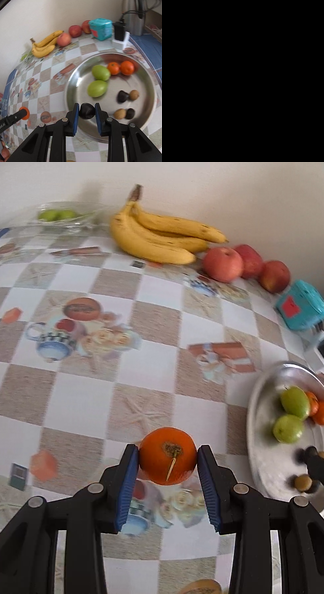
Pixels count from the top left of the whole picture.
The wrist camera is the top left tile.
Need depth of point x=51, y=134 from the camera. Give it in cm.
Looks like 6.4 cm.
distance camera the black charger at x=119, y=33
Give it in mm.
I'd say 194 mm.
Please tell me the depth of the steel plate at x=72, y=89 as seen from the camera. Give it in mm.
Roughly 204 mm from the viewpoint.
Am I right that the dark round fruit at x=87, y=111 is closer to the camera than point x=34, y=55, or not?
Yep
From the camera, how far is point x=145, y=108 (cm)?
Maybe 12.2 cm.
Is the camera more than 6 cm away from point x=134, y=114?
Yep
